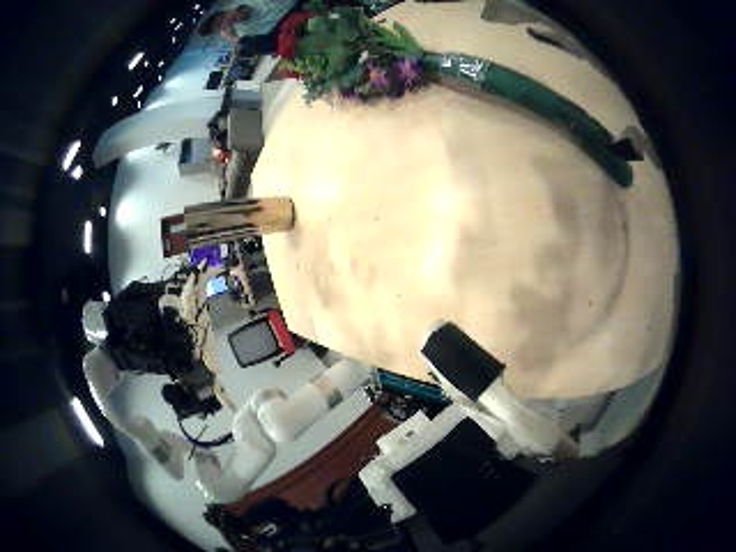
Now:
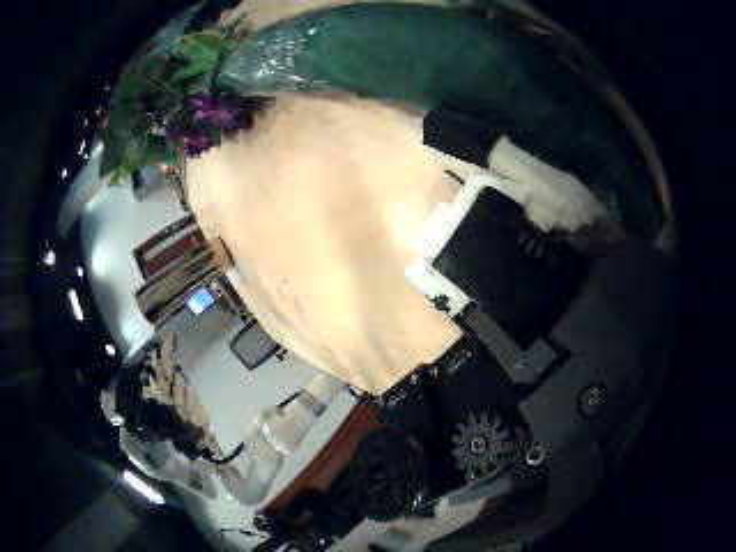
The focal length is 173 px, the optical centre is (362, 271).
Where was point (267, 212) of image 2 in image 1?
[390, 155]
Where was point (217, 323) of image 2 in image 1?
[224, 311]
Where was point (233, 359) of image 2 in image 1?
[228, 352]
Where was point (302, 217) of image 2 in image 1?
[430, 155]
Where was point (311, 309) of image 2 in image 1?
[395, 249]
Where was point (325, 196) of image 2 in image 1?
[456, 142]
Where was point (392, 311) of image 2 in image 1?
[491, 224]
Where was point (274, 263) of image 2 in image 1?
[370, 204]
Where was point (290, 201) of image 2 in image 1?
[423, 145]
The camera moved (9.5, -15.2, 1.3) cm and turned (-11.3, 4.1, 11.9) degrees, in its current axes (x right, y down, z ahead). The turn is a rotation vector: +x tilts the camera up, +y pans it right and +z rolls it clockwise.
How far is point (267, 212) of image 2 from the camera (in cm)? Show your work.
Same point in image 1: (390, 155)
Lens distortion: too large to triangulate
Depth: about 17.9 cm
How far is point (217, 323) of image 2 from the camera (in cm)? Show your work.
Same point in image 1: (224, 311)
Lens distortion: too large to triangulate
Depth: about 200.9 cm
